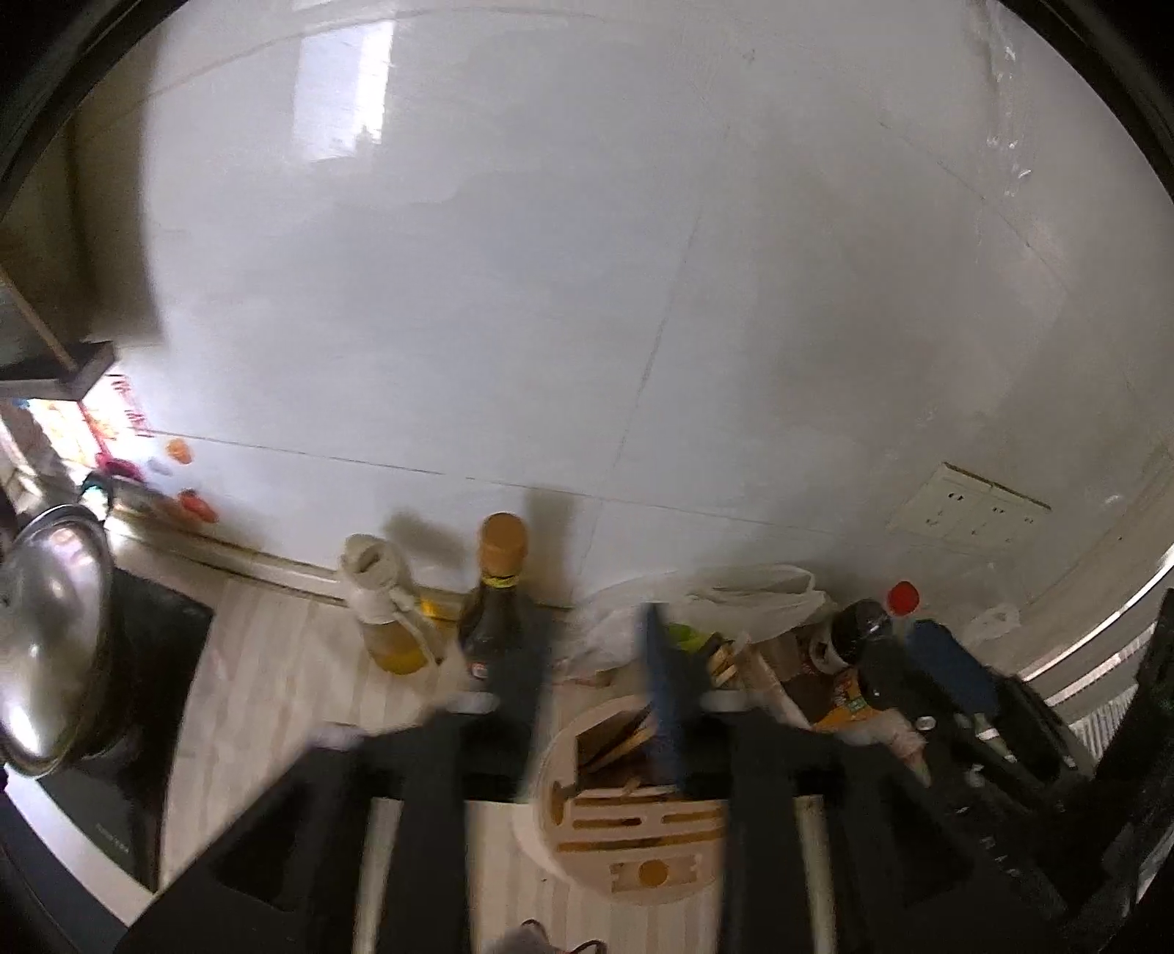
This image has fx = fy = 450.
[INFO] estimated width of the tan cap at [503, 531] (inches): 1.2
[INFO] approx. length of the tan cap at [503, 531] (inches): 1.7
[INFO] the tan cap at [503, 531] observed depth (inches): 11.5
